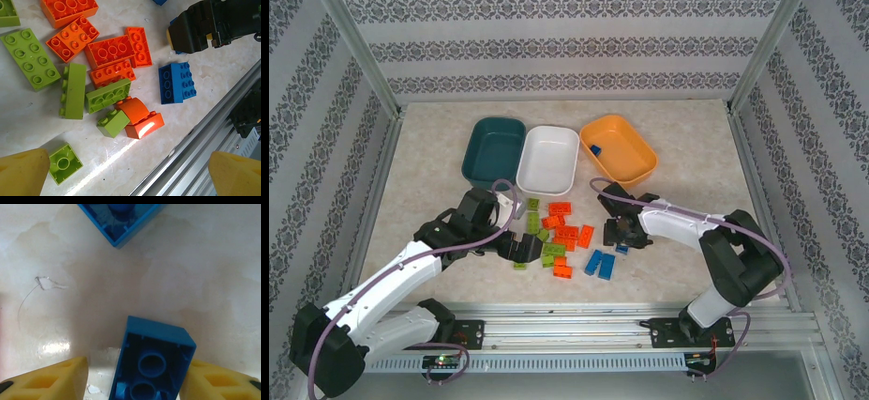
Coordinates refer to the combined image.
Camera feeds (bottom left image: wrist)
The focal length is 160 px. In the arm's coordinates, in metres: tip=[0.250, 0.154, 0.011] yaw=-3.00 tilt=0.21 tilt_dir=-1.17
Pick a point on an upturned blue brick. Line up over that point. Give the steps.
Upturned blue brick: at (153, 363)
Spot straight below the gripper: (131, 364)
Gap right in the image ≈ 0.012 m
Gap up in the image ≈ 0.011 m
Image right, in the arm's axes = (cos(yaw), sin(yaw)) = (cos(-3.00), sin(-3.00)) = (-0.990, -0.141)
Image up, in the arm's axes = (-sin(yaw), cos(yaw)) = (0.141, -0.990)
Move = gap right * image right + gap up * image up = 0.012 * (-0.990, -0.141) + 0.011 * (0.141, -0.990) = (-0.010, -0.013) m
New position = tip + move = (0.250, 0.154) + (-0.010, -0.013) = (0.240, 0.141) m
Distance to move = sqrt((-0.010)^2 + (-0.013)^2) = 0.016 m
Lined up to begin with (within 0.02 m)? 0.016 < 0.02, so yes
